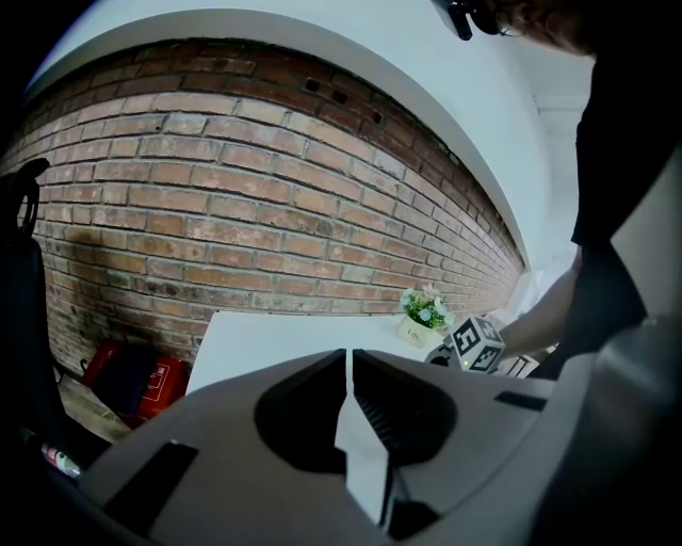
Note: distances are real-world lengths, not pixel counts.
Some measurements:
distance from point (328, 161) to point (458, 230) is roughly 66.3 centimetres
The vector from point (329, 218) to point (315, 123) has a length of 24.9 centimetres.
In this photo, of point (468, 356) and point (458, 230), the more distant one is point (458, 230).
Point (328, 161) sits 36.1 centimetres from the camera.
